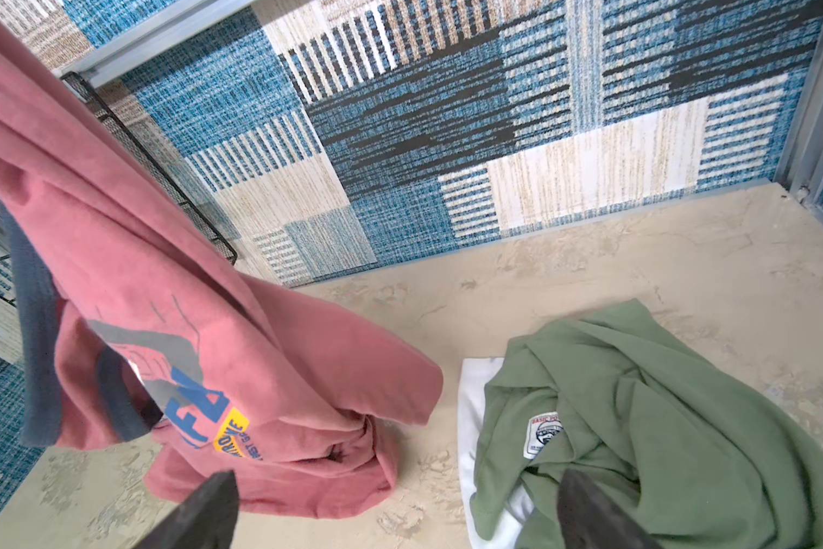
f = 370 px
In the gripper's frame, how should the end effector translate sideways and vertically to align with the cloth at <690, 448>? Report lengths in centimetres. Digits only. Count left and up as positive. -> -17.0, -8.4
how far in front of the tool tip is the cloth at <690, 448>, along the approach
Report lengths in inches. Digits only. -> 3.3
